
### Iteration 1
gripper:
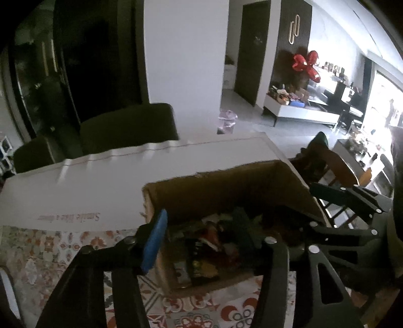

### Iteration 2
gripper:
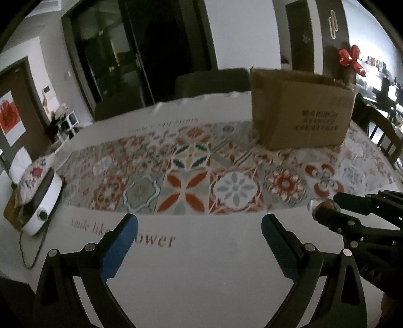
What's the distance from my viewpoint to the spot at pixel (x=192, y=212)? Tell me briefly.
Somewhere near 0.238 m.
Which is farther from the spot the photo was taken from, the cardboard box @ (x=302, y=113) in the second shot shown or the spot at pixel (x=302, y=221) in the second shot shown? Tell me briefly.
The cardboard box @ (x=302, y=113) in the second shot shown lies farther out.
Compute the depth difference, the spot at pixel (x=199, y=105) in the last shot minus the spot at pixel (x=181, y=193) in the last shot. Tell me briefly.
It's 0.296 m deeper.
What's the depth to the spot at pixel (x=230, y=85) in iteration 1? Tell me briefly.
It's about 3.026 m away.
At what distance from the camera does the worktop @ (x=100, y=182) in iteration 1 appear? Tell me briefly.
That's 0.385 m.
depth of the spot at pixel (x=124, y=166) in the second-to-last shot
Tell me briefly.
Close to 0.430 m.
